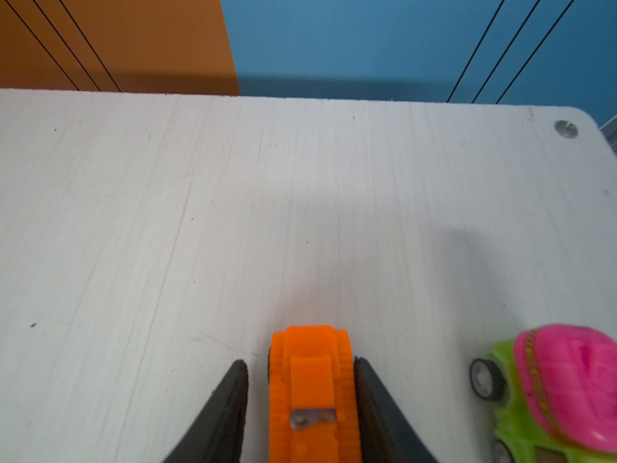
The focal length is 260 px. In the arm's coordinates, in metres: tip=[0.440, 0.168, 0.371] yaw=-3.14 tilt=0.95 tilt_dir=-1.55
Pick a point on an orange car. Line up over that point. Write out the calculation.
Orange car: pixel (311, 392)
Spot straight below the gripper: (296, 372)
Error right in the picture ≈ 0.005 m
Error up in the picture ≈ -0.004 m
Picture right, in the arm's axes = (cos(yaw), sin(yaw)) = (cos(-3.14), sin(-3.14)) = (-1.000, -0.002)
Picture up, in the arm's axes = (-sin(yaw), cos(yaw)) = (0.002, -1.000)
Move = error right × picture right + error up × picture up = 0.005 × (-1.000, -0.002) + (-0.004) × (0.002, -1.000) = (-0.005, 0.004) m
Goal = tip + move = (0.440, 0.168) + (-0.005, 0.004) = (0.435, 0.172) m
Length of the move = √((-0.005)² + 0.004²) = 0.006 m
Lined up before the move (within 0.02 m)? 0.006 < 0.02, so yes
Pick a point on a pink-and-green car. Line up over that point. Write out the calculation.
Pink-and-green car: pixel (575, 392)
Spot straight below the gripper: (296, 372)
Error right in the picture ≈ 0.075 m
Error up in the picture ≈ -0.004 m
Picture right, in the arm's axes = (cos(yaw), sin(yaw)) = (cos(-3.14), sin(-3.14)) = (-1.000, -0.002)
Picture up, in the arm's axes = (-sin(yaw), cos(yaw)) = (0.002, -1.000)
Move = error right × picture right + error up × picture up = 0.075 × (-1.000, -0.002) + (-0.004) × (0.002, -1.000) = (-0.075, 0.004) m
Goal = tip + move = (0.440, 0.168) + (-0.075, 0.004) = (0.365, 0.172) m
Length of the move = √((-0.075)² + 0.004²) = 0.075 m
Lined up before the move (within 0.02 m)? 0.075 ≥ 0.02, so no
